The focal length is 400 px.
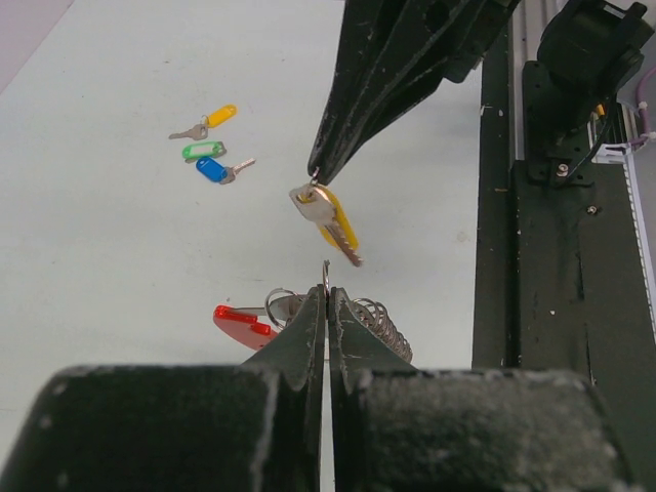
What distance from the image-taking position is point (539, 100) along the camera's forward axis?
0.482 meters

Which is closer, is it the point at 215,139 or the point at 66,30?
the point at 215,139

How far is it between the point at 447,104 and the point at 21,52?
66.1cm

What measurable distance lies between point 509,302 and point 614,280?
0.104 metres

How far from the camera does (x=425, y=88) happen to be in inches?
7.70

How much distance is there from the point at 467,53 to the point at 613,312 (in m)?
0.321

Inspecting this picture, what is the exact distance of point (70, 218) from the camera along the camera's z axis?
0.488 metres

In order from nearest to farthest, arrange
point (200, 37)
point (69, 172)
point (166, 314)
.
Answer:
point (166, 314) < point (69, 172) < point (200, 37)

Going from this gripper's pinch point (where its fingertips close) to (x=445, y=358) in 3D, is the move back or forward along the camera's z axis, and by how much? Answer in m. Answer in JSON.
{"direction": "forward", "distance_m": 0.227}

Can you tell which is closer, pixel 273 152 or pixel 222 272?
pixel 222 272

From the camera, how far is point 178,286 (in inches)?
17.02

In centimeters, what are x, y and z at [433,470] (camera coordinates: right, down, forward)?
(0.8, 1.7, 3.0)

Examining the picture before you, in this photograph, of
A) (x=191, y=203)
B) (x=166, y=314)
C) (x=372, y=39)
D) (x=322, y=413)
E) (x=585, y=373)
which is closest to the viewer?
(x=322, y=413)

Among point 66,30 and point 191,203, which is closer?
point 191,203

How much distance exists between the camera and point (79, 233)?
1.564 ft

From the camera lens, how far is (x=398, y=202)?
0.462 m

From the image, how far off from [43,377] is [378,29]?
1.467 ft

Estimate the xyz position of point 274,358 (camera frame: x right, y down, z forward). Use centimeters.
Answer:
(-1.2, 2.3, 8.4)

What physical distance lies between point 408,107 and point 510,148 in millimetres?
349

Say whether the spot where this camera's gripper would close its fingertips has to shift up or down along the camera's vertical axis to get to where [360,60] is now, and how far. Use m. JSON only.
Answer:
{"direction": "up", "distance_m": 0.090}

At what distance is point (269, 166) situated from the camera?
1.639ft

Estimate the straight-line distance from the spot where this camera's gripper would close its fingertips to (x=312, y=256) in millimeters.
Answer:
287

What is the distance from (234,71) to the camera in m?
0.590

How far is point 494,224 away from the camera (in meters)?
0.445

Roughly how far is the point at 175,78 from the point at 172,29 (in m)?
0.125

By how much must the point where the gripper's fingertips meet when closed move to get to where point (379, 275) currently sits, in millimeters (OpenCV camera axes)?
(52, 10, 271)

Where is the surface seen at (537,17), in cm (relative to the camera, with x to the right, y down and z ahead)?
(30.7, -34.4, 59.0)
